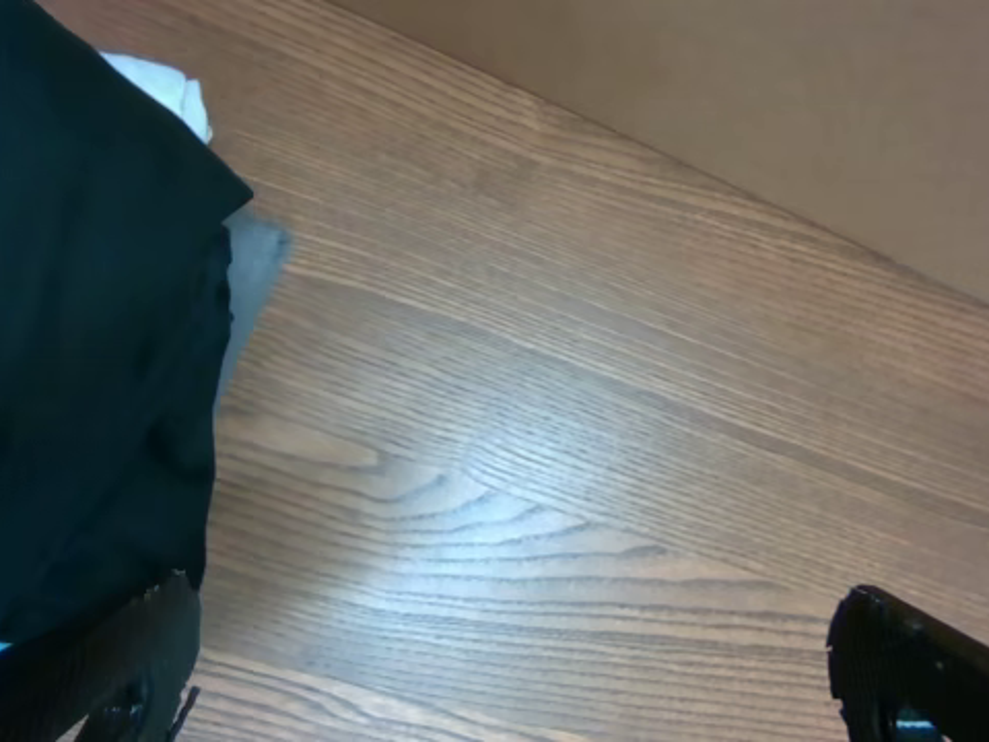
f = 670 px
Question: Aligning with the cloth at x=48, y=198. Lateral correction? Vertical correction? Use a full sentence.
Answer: The in-plane displacement between the gripper axis and the cloth at x=48, y=198 amounts to 6.0 inches left and 1.1 inches up.

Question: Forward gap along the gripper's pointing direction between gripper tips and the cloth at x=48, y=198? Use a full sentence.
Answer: The approach-axis offset between the TCP and the cloth at x=48, y=198 is 5.7 inches.

